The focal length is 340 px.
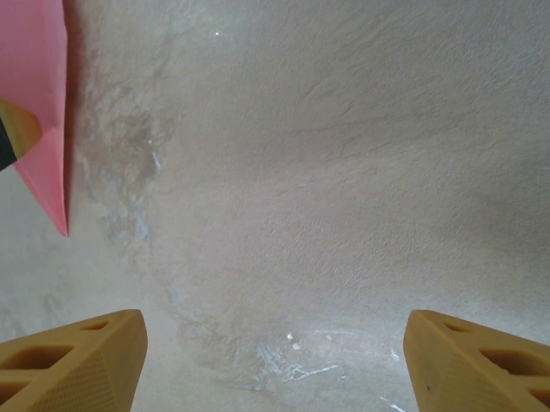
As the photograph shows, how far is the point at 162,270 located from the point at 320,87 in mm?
137

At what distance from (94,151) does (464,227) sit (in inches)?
8.37

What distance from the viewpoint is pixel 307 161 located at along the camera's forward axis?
0.464 feet

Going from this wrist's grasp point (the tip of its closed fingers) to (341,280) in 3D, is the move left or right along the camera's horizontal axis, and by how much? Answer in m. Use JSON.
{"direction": "right", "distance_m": 0.028}

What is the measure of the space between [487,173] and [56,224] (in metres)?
0.280

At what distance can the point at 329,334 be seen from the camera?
14.9 cm

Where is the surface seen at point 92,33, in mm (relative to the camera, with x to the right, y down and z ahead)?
(-108, -102, 200)

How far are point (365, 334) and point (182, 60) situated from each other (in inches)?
6.03

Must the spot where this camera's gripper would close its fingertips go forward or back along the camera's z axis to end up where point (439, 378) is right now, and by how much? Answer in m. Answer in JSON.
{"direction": "back", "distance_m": 0.017}

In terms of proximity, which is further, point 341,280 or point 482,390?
point 341,280

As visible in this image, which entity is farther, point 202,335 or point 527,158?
point 202,335

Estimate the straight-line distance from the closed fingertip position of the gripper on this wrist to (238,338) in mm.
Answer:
93

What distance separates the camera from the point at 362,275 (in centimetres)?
13.7

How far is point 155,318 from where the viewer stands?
0.212 m

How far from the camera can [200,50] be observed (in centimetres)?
16.1

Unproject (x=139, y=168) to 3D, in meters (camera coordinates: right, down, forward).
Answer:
(-0.078, -0.021, 0.197)

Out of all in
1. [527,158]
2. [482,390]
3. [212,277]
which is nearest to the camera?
[482,390]

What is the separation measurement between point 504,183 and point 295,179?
75 millimetres

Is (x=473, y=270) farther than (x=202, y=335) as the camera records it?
No

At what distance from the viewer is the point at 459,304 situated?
11.9cm

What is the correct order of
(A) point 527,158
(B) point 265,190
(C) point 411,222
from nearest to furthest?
(A) point 527,158 < (C) point 411,222 < (B) point 265,190

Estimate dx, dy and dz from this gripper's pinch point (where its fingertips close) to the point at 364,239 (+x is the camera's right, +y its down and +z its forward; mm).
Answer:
(36, -20, 40)

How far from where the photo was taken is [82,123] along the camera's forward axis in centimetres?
22.0

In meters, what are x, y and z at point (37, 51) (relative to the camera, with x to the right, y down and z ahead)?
(-0.159, -0.103, 0.226)

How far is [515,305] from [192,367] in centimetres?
16.9

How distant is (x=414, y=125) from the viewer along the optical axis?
118 mm

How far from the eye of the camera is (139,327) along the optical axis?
9.2 centimetres
